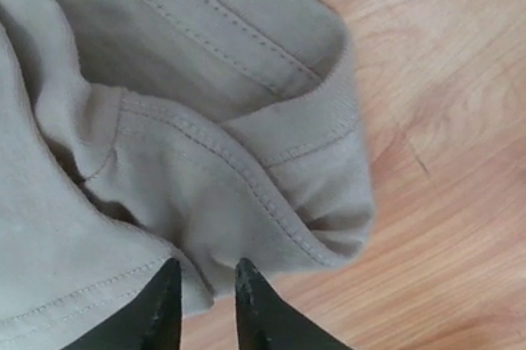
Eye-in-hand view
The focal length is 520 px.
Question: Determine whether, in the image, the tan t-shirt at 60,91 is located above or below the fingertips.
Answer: above

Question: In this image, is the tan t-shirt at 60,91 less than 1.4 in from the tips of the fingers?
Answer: no

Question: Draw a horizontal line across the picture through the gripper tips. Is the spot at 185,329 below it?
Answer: yes

